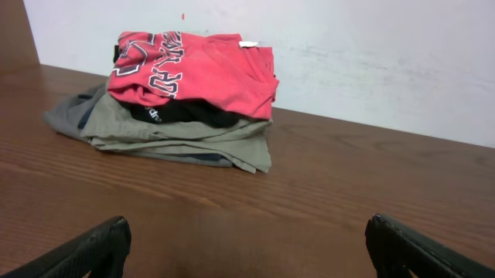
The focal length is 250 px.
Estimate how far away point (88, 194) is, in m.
0.304
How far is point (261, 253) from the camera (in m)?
0.277
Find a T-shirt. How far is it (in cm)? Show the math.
Pixel: (175, 65)
Edge pixels: (116, 62), (276, 79)
Size in pixels = sqrt((276 - 116)^2 + (79 - 62)^2) = 161 px
Physical size ≈ 23.1 cm
Depth = focal length * physical size / size in pixels = 250 * 23.1 / 161 = 35.9 cm
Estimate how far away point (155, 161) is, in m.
0.379
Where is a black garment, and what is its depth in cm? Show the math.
Pixel: (184, 110)
Edge pixels: (126, 107), (243, 115)
Size in pixels = sqrt((243 - 126)^2 + (115 - 107)^2) = 117 px
Physical size ≈ 16.8 cm
Depth = focal length * physical size / size in pixels = 250 * 16.8 / 117 = 35.9 cm
